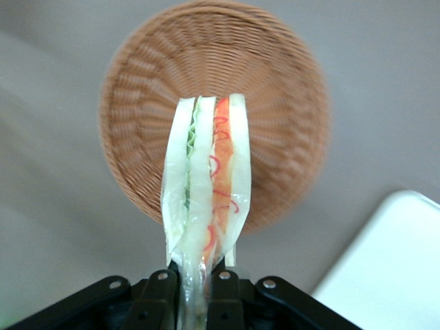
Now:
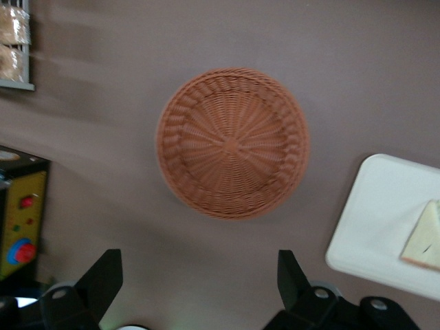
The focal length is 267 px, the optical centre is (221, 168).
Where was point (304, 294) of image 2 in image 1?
on the gripper
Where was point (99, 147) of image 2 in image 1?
[27, 81]
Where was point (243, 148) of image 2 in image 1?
hidden
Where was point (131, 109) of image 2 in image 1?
[84, 37]
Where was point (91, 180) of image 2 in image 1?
[8, 125]
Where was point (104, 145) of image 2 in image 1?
[35, 79]
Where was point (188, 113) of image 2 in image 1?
[162, 63]
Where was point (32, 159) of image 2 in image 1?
out of view
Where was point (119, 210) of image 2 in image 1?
[40, 177]
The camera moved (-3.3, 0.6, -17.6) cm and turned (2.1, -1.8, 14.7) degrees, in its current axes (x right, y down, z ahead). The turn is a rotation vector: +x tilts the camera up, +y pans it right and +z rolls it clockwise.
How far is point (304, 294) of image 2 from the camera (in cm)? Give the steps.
Same point in image 1: it moves with the camera, so can't triangulate
Estimated depth ≈ 10.5 cm
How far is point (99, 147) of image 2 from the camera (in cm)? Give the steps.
Same point in image 1: (27, 81)
Lens distortion: small
With the camera's turn undone = (27, 81) rotated by (-2.1, 1.8, -14.7) degrees = (27, 143)
Disparity in x = 27 - 99 = -72 px
Pixels from centre = 27 - 221 = -194 px
Depth = (focal length × move right - pixels from centre × move ahead) / disparity = (267 × (-3.3) - (-194) × (-17.6)) / (-72) = (-881.1 - 3414.4) / (-72) = -4295.5 / (-72) = 59.7 cm
